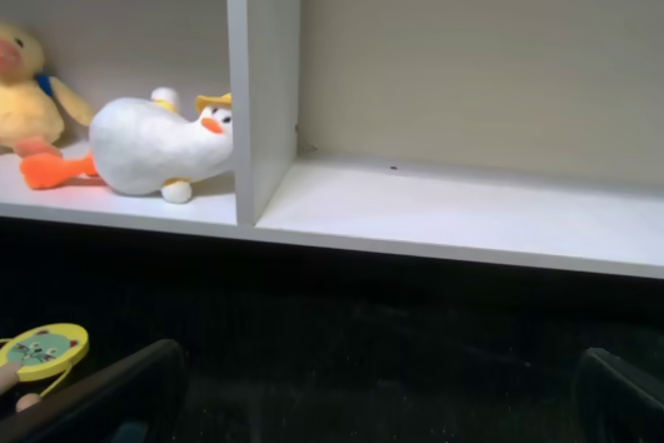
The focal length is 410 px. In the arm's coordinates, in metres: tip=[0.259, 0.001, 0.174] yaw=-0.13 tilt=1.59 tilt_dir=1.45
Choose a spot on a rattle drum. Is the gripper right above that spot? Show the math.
Rattle drum: at (39, 353)
Going straight down, the gripper lands: below the picture
Error right in the picture ≈ -0.222 m
Error up in the picture ≈ 0.128 m
Picture right, in the arm's axes = (cos(yaw), sin(yaw)) = (cos(-0.13), sin(-0.13)) = (0.992, -0.130)
Picture up, in the arm's axes = (-sin(yaw), cos(yaw)) = (0.130, 0.992)
Move = error right × picture right + error up × picture up = -0.222 × (0.992, -0.130) + 0.128 × (0.130, 0.992) = (-0.204, 0.156) m
Goal = tip + move = (0.259, 0.001) + (-0.204, 0.156) = (0.055, 0.157) m
Distance to move = √((-0.204)² + 0.156²) = 0.257 m
Lined up (within 0.02 m)? 0.257 ≥ 0.02, so no
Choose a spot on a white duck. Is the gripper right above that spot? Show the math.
White duck: at (159, 145)
Going straight down, the gripper lands: below the picture
Error right in the picture ≈ -0.165 m
Error up in the picture ≈ 0.216 m
Picture right, in the arm's axes = (cos(yaw), sin(yaw)) = (cos(-0.13), sin(-0.13)) = (0.992, -0.130)
Picture up, in the arm's axes = (-sin(yaw), cos(yaw)) = (0.130, 0.992)
Move = error right × picture right + error up × picture up = -0.165 × (0.992, -0.130) + 0.216 × (0.130, 0.992) = (-0.136, 0.236) m
Goal = tip + move = (0.259, 0.001) + (-0.136, 0.236) = (0.123, 0.237) m
Distance to move = √((-0.136)² + 0.236²) = 0.272 m
Lined up (within 0.02 m)? 0.272 ≥ 0.02, so no
